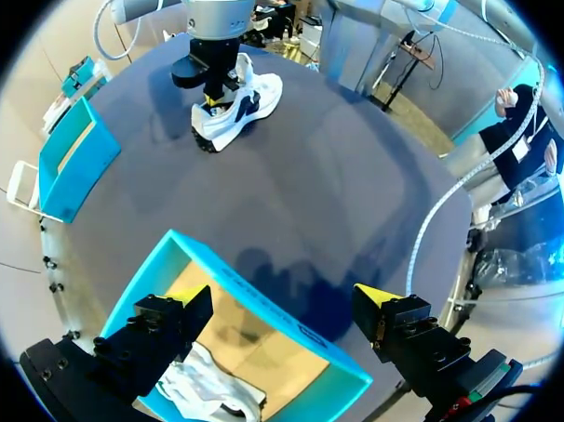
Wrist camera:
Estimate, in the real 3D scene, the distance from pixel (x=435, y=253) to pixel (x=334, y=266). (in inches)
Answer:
12.0 inches
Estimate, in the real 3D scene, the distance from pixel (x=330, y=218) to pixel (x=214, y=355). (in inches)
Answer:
14.9 inches
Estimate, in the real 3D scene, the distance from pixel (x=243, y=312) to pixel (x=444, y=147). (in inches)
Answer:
95.6 inches
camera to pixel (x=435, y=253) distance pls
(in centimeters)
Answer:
40.2 centimeters
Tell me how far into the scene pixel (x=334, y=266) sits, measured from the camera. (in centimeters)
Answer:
37.7 centimeters
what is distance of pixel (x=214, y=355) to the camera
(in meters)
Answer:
0.298 meters
